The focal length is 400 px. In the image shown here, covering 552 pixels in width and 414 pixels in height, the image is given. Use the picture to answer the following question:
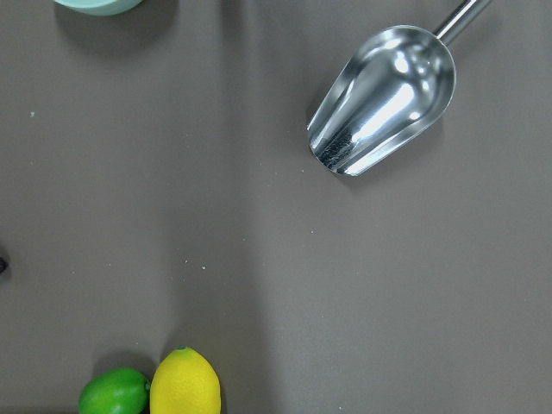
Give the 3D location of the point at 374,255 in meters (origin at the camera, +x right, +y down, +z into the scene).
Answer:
(0.098, 0.050, 0.401)

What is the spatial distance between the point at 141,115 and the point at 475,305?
1.281 feet

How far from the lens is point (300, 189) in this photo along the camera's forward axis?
1.332ft

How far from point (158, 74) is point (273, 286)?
0.251 metres

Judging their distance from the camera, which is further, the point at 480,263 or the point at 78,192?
the point at 78,192

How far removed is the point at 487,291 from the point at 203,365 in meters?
0.287

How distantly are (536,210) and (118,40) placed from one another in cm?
45.7

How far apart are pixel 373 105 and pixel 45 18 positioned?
1.174 feet

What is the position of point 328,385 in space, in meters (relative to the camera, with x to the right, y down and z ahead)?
(0.052, 0.182, 0.405)

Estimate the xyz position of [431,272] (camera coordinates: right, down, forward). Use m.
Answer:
(0.154, 0.067, 0.398)

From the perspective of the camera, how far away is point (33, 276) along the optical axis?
0.426 metres

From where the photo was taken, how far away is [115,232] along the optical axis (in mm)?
420

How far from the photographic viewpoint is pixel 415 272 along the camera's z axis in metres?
0.399

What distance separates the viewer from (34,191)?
0.426m

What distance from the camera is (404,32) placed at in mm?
363

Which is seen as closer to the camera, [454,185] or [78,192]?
[454,185]

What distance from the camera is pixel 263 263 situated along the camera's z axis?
0.409m

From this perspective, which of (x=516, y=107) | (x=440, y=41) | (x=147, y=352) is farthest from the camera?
(x=147, y=352)

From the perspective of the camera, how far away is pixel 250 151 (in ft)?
1.342

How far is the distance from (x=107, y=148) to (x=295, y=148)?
0.649 feet

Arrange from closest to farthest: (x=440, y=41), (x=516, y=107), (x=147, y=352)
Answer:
(x=440, y=41), (x=516, y=107), (x=147, y=352)

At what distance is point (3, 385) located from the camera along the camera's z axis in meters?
0.429
